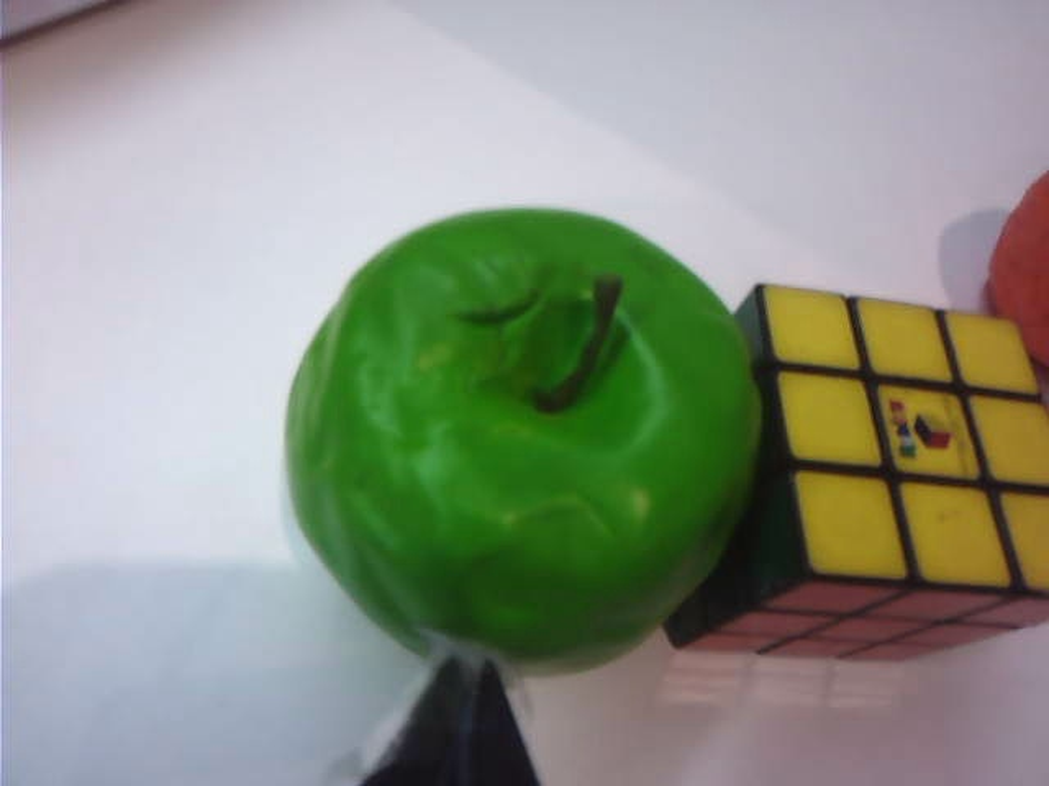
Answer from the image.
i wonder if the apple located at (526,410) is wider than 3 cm Yes.
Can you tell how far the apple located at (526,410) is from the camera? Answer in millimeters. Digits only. 108
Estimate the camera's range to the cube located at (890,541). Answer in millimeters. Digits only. 119
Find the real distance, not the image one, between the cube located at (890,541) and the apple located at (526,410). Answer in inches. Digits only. 2.5
